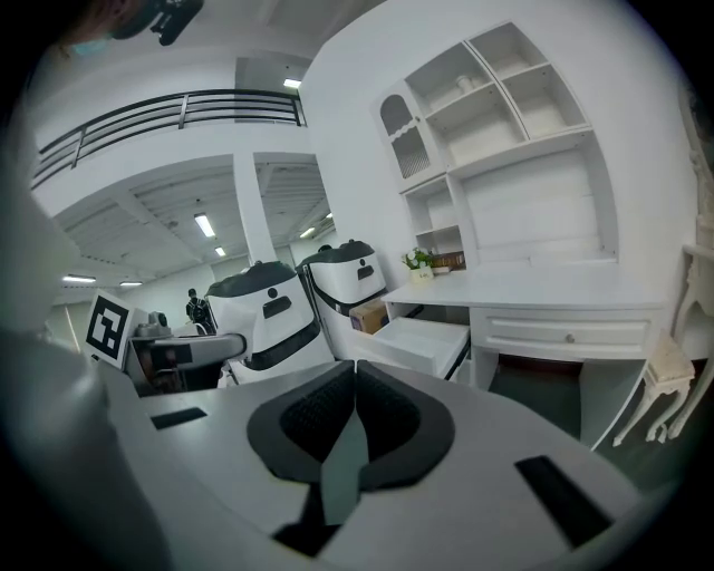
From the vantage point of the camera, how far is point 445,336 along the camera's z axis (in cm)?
60.9

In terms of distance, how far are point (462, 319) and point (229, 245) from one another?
5.580m

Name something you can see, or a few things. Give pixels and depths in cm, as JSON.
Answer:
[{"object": "drawer", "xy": [421, 341], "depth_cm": 67.2}]

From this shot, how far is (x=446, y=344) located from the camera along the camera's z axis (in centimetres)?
60.1

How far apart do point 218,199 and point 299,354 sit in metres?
2.852

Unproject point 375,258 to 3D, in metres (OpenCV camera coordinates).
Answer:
(0.123, -0.190, 1.292)

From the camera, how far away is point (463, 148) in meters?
0.718

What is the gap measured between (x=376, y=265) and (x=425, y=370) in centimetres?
98.3

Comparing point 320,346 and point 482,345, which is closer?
point 482,345

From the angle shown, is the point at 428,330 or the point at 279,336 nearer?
the point at 428,330

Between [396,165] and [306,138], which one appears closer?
[396,165]

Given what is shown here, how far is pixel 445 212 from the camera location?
95.0 cm

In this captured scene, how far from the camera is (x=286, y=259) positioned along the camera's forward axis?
526.4cm

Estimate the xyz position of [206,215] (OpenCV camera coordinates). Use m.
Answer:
(-2.811, -1.235, 2.365)

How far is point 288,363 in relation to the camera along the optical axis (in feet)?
2.648

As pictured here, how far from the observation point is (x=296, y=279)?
958 millimetres

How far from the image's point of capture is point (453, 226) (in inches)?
29.79

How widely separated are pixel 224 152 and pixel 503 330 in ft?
7.827
